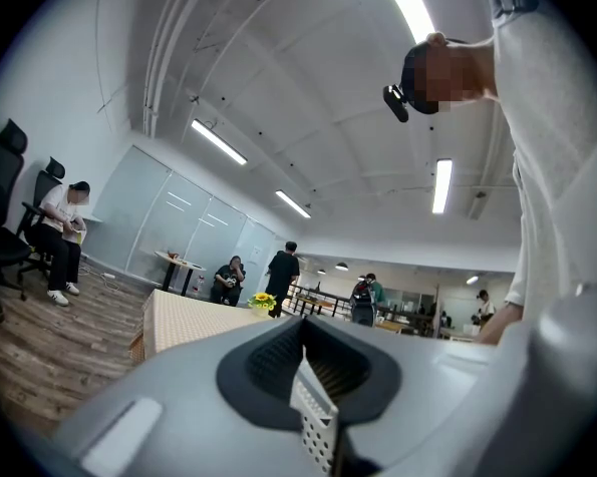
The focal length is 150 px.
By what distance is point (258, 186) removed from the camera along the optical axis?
421.3cm

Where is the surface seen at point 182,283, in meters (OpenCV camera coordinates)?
(-2.519, 0.966, 2.738)

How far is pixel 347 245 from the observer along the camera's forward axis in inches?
167.19

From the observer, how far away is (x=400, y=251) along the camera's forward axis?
331.7 centimetres

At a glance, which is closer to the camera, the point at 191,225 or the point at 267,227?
the point at 191,225

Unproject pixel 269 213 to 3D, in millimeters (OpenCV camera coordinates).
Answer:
(-885, -751, 4523)

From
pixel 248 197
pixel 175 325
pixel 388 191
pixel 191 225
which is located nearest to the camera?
pixel 175 325

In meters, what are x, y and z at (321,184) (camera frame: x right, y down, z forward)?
(0.620, -1.449, 3.919)

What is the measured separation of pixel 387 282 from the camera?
4.769 meters

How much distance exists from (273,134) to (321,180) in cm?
168.5

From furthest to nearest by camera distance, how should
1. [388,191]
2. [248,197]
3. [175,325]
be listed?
[248,197]
[388,191]
[175,325]

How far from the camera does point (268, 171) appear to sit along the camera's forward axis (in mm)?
3955

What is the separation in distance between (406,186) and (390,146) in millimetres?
1187

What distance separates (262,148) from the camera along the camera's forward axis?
3.001 m

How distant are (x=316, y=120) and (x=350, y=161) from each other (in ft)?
3.635

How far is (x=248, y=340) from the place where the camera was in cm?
6.1

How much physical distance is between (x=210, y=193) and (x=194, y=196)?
0.385 meters

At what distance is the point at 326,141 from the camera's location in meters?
2.691

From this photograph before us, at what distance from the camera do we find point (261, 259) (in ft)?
14.265

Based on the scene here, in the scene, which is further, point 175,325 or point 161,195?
point 161,195

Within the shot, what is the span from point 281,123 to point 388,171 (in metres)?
2.419

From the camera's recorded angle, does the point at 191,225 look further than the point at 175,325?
Yes

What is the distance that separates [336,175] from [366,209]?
4.919 ft
